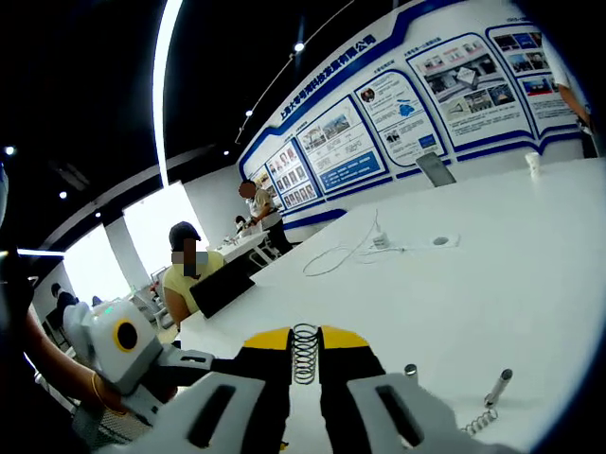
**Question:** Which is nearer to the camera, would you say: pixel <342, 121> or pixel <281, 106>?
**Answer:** Pixel <342, 121>.

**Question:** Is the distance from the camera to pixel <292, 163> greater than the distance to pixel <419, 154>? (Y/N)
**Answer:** Y.

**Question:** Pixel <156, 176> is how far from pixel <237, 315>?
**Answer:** 4.70 m.

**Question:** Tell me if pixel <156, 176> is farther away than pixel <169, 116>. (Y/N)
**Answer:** Y.

